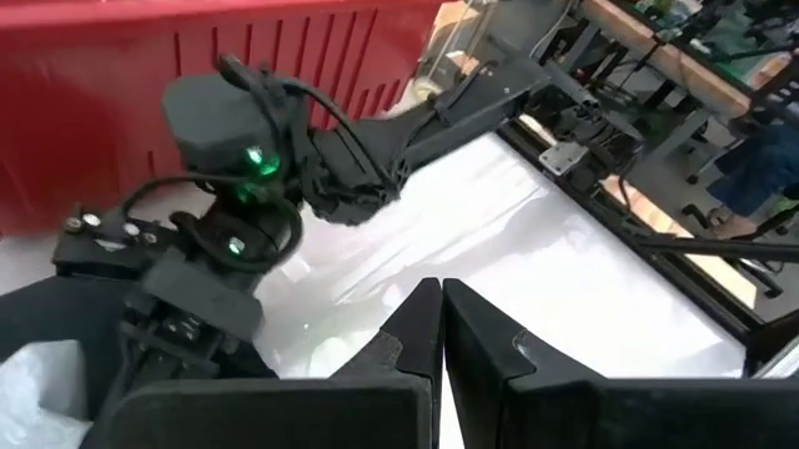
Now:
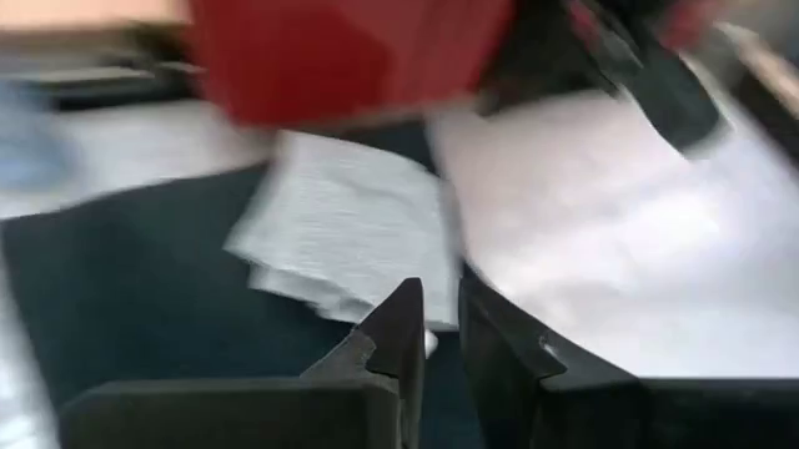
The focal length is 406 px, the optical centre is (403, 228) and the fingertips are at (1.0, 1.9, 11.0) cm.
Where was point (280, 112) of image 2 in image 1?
[55, 208]
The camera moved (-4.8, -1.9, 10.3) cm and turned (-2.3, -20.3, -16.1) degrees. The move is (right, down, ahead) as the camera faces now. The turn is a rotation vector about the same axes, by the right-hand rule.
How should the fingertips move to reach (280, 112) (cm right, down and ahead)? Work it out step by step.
Same point in image 1: (55, 208)
Lens distortion: too large to triangulate
Depth by eye ≈ 32.0 cm
Right of the camera = (x - centre x) * depth / focal length = (280 - 403) * 32.0 / 406 = -9.7 cm
Down from the camera = (y - centre y) * depth / focal length = (112 - 228) * 32.0 / 406 = -9.1 cm
From the fingertips = (right, down, depth) - fingertips = (-9.7, -9.1, 32.0) - (1.0, 1.9, 11.0) = (-10.7, -11.0, 21.0) cm
Between the fingers? no
